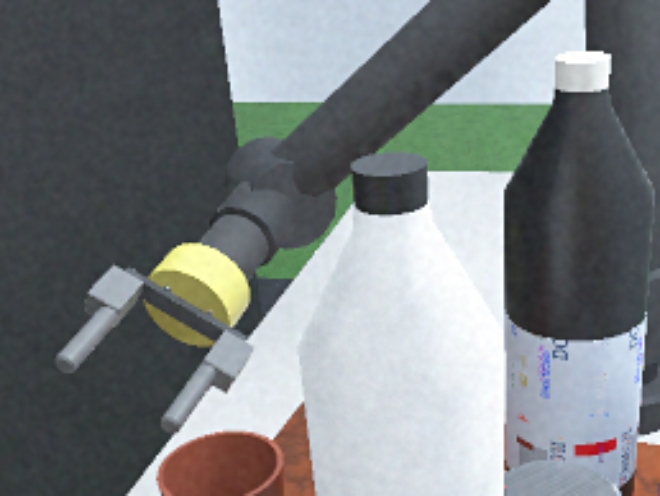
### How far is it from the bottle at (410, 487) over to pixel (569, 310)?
~19.7 cm

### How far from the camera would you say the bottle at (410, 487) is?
I'd say 36.9 cm.

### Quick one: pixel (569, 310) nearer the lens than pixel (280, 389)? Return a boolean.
True

